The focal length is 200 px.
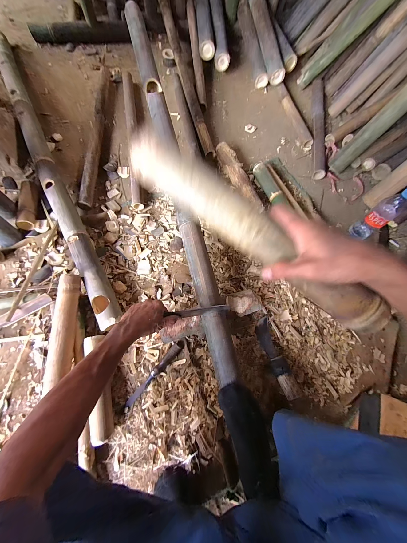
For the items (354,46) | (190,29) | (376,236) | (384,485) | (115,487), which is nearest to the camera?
(384,485)

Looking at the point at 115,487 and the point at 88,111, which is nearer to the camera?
the point at 115,487

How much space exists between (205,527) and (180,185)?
0.536 m

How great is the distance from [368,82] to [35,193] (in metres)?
1.490

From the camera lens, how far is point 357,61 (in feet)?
3.025

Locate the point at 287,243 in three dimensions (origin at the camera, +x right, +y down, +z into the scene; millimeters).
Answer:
(114, -37, 264)

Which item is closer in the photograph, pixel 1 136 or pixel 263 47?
pixel 1 136

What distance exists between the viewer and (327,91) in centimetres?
105.1

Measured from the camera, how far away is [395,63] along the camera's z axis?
2.681 feet

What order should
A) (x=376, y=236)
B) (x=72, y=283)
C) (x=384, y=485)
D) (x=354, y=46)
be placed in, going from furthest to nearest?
(x=354, y=46), (x=376, y=236), (x=72, y=283), (x=384, y=485)

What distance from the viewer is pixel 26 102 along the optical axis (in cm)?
81.9

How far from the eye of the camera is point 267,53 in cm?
96.8

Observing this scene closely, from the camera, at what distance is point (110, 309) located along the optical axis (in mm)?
577

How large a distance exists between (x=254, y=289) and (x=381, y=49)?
1181 millimetres

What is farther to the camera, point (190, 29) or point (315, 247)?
point (190, 29)

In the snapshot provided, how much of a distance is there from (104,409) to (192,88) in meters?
1.320

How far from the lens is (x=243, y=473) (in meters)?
0.421

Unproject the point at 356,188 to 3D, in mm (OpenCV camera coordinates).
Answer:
(662, -359, 845)

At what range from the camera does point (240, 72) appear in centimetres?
109.8

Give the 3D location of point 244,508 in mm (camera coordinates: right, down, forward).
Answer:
(73, 422, 347)

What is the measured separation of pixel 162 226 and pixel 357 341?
2.551 ft

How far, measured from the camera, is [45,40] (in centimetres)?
105.2

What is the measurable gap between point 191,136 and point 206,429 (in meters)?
1.109
